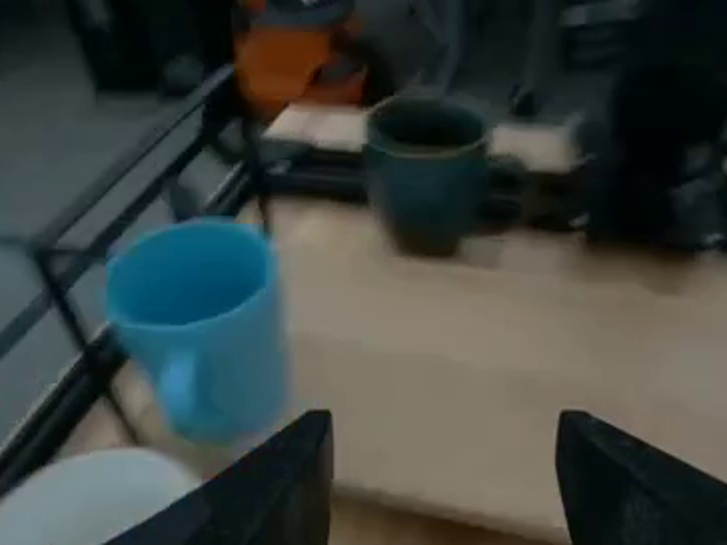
**Question:** Approaching the teal mug @ (436, 224) to sweep it apart from the light blue mug @ (190, 286): come at it from the right or left, in camera terms?
**Answer:** left

**Question:** Should I tell a person facing the camera to turn to their left from the light blue mug @ (190, 286) to find the teal mug @ (436, 224)?
**Answer:** yes

